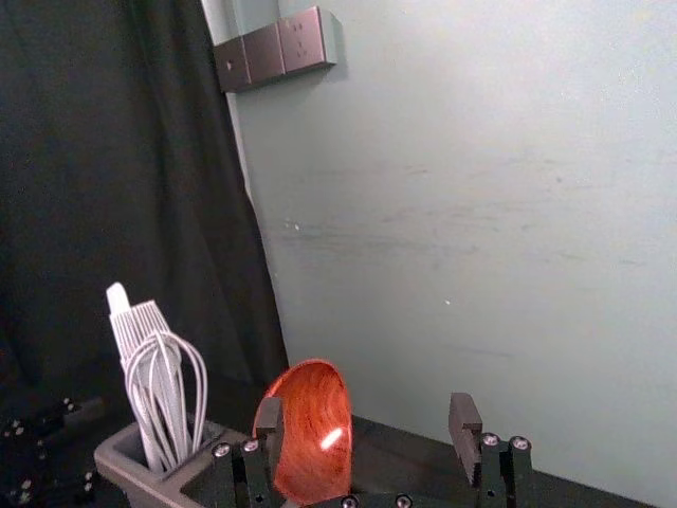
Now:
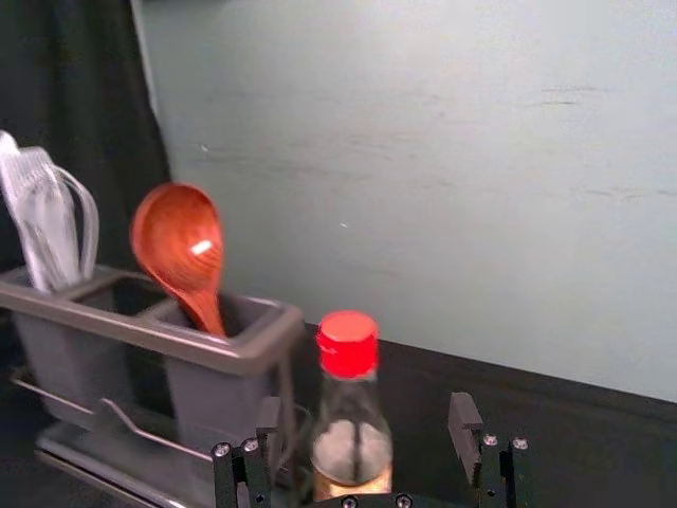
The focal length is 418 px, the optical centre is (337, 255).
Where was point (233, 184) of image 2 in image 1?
[326, 261]
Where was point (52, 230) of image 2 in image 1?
[161, 389]
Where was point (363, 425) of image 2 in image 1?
out of view
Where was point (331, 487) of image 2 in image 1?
out of view
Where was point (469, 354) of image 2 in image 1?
[613, 454]
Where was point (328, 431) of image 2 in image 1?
out of view
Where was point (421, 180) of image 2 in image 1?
[538, 253]
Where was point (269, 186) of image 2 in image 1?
[364, 263]
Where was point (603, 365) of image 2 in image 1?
out of view
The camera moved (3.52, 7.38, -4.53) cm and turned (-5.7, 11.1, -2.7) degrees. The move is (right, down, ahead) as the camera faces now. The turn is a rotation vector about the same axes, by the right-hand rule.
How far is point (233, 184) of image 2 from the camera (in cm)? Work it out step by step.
Match in image 1: (326, 261)
Lens distortion: small
With the camera's turn undone = (326, 261) rotated by (5.7, -11.1, 2.7) degrees = (244, 216)
Parallax in y = 216 - 184 = 32 px
Pixels from centre = 216 - 255 = -39 px
Depth = (focal length × move down - pixels from centre × move ahead) / parallax = (418 × 7.38 - (-39) × (-4.53)) / 32 = (3084.84 - 176.67) / 32 = 2908.17 / 32 = 90.9 cm
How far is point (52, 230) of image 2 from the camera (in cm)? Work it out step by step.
Match in image 1: (161, 389)
Lens distortion: small
With the camera's turn undone = (161, 389) rotated by (5.7, -11.1, 2.7) degrees = (56, 345)
Parallax in y = 345 - 230 = 115 px
Pixels from centre = 345 - 255 = 90 px
Depth = (focal length × move down - pixels from centre × move ahead) / parallax = (418 × 7.38 - 90 × (-4.53)) / 115 = (3084.84 - (-407.7)) / 115 = 3492.54 / 115 = 30.4 cm
